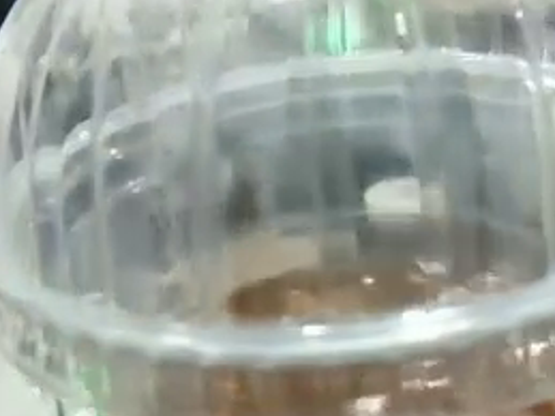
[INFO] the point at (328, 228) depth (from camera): 7.7 centimeters
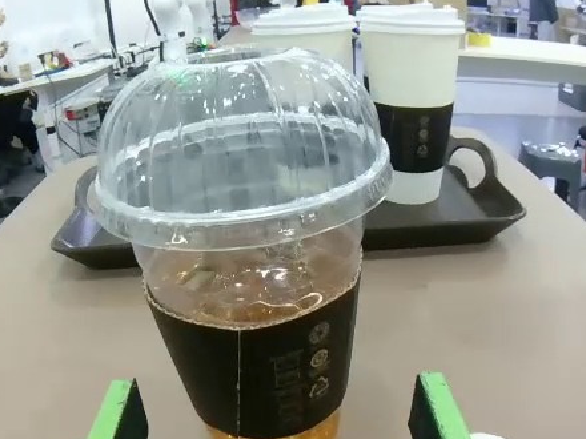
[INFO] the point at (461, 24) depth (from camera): 35.3 centimeters
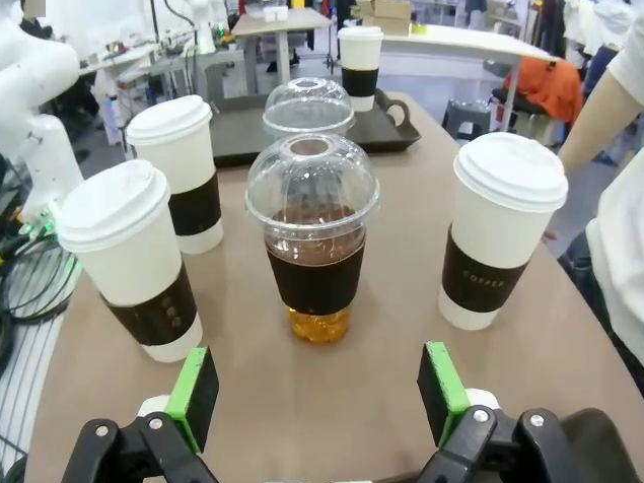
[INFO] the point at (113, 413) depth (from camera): 26.2 centimeters
